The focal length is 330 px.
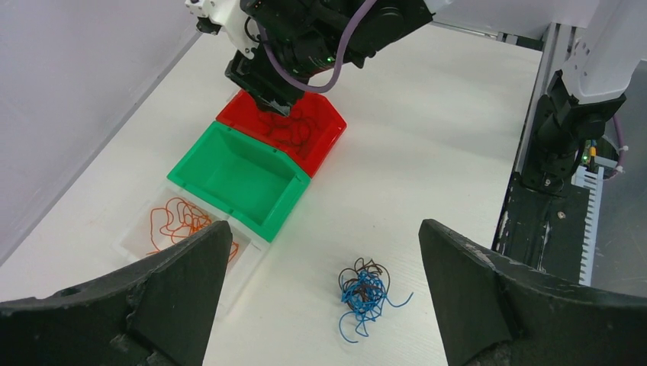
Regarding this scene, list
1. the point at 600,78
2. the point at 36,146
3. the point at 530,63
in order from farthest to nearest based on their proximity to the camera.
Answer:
the point at 530,63 → the point at 36,146 → the point at 600,78

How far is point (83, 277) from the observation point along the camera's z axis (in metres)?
0.515

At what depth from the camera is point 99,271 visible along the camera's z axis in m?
0.517

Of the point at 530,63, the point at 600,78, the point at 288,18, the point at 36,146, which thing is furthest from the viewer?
the point at 530,63

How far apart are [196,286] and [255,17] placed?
0.276m

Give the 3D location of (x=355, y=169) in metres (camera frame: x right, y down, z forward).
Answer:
(0.046, -0.025, 0.565)

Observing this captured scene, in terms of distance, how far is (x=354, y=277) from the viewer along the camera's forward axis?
0.486 metres

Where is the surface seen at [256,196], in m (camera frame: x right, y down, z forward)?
(-0.121, 0.020, 0.554)

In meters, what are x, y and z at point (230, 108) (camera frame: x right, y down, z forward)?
(-0.163, -0.125, 0.545)

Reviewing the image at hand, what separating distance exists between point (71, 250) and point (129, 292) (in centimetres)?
60.5

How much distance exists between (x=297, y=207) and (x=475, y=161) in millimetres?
309

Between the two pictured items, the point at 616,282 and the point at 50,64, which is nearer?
the point at 616,282

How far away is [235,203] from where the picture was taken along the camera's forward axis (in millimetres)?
550

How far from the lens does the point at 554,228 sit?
19.40 inches

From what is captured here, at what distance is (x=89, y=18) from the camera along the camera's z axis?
0.550 m

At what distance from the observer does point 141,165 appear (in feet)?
1.975

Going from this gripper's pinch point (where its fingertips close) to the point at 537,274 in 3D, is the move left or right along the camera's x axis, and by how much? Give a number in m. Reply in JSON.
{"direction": "right", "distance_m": 0.056}

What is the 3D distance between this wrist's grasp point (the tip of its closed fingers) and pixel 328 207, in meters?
0.389

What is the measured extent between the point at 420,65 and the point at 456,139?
0.600 feet

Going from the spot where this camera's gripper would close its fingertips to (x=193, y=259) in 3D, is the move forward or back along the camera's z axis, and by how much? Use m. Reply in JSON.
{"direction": "back", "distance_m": 0.042}

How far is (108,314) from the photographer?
0.215 feet

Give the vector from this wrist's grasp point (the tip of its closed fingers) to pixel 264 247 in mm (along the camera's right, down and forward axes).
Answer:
(-92, 74, 334)

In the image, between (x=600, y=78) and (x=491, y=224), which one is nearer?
(x=600, y=78)

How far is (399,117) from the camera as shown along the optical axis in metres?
0.607

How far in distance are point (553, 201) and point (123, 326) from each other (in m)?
0.592

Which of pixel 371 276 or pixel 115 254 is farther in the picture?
pixel 115 254

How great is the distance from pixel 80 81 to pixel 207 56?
0.804ft
